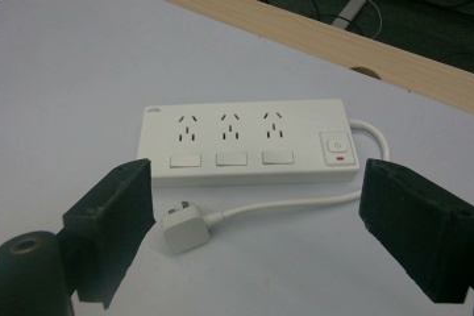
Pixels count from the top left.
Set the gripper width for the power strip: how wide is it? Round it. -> 9cm
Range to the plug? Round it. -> 23cm
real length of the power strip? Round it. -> 21cm
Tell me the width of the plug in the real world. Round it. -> 4cm
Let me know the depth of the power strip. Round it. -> 28cm
